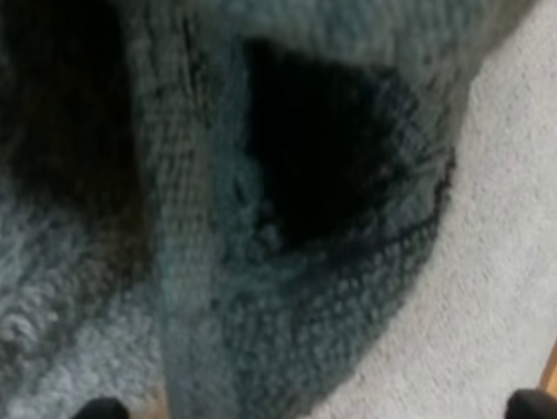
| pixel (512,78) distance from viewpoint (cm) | 25.0 |
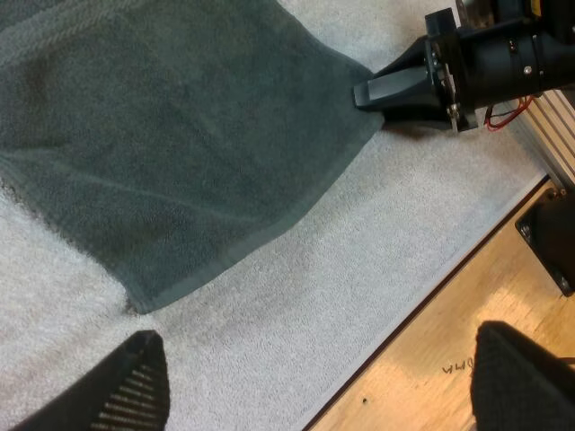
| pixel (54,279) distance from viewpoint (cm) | 35.5 |
